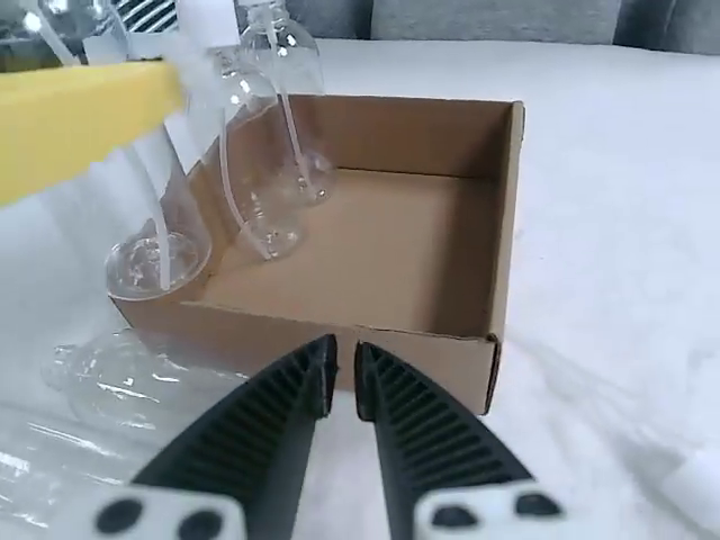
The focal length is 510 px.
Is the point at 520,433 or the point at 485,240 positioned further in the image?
the point at 485,240

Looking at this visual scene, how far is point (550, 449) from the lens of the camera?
0.665 ft

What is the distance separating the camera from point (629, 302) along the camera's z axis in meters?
0.24

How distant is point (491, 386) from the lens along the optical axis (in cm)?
18.7

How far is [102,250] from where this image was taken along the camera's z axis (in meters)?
0.30

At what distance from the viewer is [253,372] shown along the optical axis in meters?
0.23

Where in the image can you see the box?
[501, 225]

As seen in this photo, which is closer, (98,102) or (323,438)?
(98,102)

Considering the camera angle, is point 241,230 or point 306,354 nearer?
point 306,354

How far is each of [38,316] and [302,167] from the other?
0.16 metres

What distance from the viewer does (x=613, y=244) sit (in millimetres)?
270

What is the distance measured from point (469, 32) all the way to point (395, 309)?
0.923ft

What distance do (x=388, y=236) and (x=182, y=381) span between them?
12.9 cm

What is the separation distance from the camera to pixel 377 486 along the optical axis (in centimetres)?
19.8

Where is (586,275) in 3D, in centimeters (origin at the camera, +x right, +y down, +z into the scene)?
(10.9, 0.2, 25.8)

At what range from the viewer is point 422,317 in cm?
24.5

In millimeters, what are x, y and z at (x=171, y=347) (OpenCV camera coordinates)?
(-93, 36, 237)

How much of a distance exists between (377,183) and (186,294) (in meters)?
0.13
